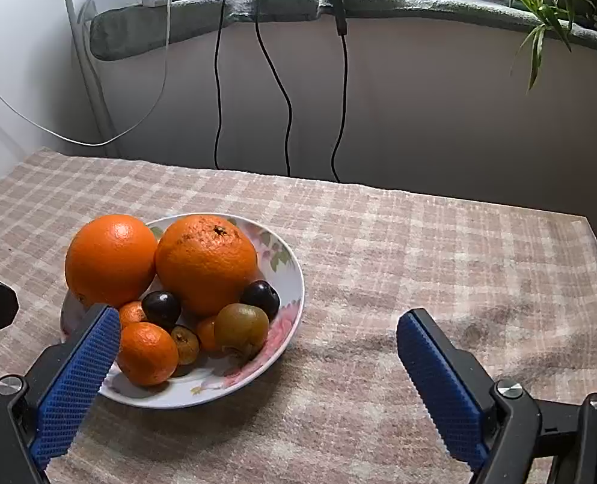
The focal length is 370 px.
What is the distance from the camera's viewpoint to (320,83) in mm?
455

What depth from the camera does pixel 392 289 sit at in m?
0.28

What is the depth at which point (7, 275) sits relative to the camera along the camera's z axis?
0.955ft

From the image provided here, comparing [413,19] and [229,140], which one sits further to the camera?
[229,140]

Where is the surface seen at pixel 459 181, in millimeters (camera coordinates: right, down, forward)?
(228, -80, 480)

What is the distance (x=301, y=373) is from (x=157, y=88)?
0.50 metres

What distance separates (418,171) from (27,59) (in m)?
0.64

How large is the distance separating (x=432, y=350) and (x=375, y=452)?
139mm

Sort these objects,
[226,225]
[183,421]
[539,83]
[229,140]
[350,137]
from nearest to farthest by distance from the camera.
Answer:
1. [183,421]
2. [226,225]
3. [539,83]
4. [350,137]
5. [229,140]

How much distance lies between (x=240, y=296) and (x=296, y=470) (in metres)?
0.12

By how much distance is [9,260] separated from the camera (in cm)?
30.8

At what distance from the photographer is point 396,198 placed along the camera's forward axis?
0.37m

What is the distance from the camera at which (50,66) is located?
480 millimetres

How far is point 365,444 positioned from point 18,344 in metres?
0.27

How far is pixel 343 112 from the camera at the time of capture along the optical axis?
47.0 centimetres

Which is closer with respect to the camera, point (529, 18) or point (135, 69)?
point (529, 18)

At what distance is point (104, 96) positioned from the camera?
58.0cm

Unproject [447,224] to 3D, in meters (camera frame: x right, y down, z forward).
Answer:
(0.144, -0.015, 0.336)

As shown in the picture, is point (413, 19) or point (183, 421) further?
point (413, 19)

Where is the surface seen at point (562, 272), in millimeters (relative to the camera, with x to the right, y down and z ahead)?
(243, 34, 276)

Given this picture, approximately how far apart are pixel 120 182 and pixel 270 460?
0.36 m

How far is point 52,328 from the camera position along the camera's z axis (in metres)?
0.25

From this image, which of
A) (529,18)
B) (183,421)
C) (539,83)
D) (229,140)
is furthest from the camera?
(229,140)
